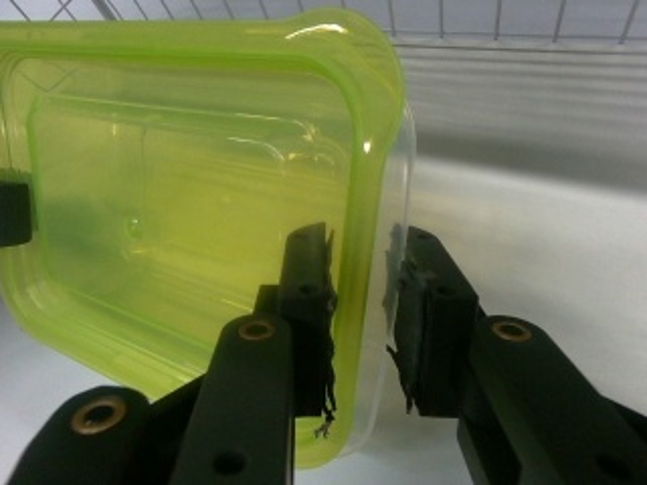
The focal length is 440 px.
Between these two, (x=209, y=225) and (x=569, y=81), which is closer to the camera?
(x=209, y=225)

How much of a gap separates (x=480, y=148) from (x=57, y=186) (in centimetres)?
16.8

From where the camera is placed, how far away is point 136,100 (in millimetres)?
160

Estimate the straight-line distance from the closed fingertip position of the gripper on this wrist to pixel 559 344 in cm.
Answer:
7.3

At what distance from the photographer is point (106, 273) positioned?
0.566ft

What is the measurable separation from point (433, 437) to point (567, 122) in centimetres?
13.0

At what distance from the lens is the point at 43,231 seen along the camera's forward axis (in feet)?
0.555

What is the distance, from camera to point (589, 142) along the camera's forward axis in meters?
0.167

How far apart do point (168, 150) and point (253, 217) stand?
0.042 meters

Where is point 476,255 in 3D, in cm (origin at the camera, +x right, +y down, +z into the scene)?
(5.4, 0.5, 15.7)

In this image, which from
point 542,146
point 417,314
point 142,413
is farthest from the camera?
point 542,146

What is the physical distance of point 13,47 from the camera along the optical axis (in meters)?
0.150

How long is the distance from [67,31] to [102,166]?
0.049m

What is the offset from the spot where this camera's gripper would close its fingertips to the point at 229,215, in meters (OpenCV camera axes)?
(-0.041, -0.019, 0.048)

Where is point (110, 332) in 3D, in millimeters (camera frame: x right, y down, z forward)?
(-82, 35, 167)

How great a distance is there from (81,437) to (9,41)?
15.5 cm

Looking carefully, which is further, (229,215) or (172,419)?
(229,215)

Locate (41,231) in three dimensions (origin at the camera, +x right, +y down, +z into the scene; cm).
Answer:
(-11.1, -0.4, 16.9)

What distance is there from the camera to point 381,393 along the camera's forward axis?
149mm

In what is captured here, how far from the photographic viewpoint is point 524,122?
0.591ft

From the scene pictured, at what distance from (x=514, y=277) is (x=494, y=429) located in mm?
92

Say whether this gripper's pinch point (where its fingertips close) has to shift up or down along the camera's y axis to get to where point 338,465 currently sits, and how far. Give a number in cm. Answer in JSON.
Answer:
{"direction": "down", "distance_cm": 6.7}

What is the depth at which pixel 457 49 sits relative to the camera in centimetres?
21.2

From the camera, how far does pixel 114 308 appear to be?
170 mm

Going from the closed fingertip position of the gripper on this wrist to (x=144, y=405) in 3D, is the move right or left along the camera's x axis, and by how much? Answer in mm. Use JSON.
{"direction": "left", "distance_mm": 30}

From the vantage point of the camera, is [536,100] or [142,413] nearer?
[142,413]

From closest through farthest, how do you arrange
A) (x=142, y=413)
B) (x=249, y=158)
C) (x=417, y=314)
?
(x=142, y=413)
(x=417, y=314)
(x=249, y=158)
